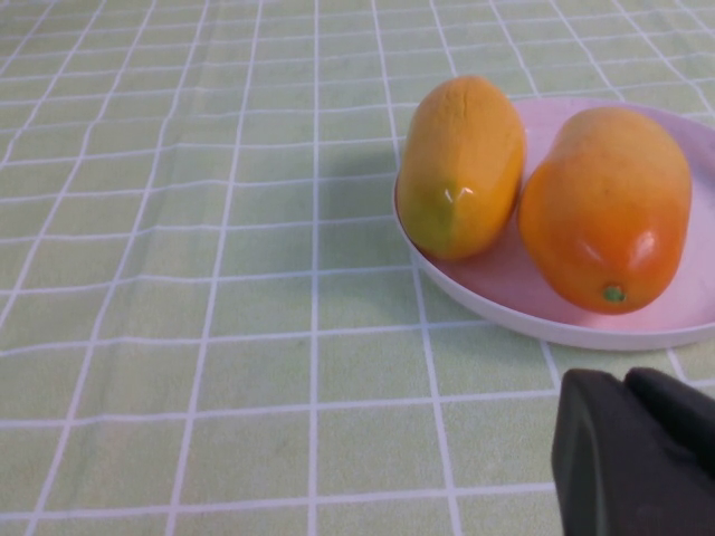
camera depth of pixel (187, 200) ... 14.8 in.
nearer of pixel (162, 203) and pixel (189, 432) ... Pixel (189, 432).
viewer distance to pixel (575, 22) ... 20.6 in.
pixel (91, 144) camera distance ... 16.8 in.
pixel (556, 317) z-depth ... 11.5 in.
